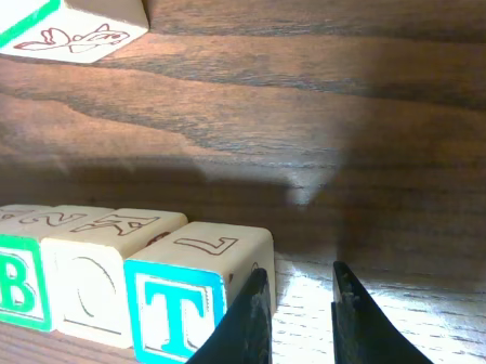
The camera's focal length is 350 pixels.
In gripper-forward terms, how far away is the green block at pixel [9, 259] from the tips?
1.2cm

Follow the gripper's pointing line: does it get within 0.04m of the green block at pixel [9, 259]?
no

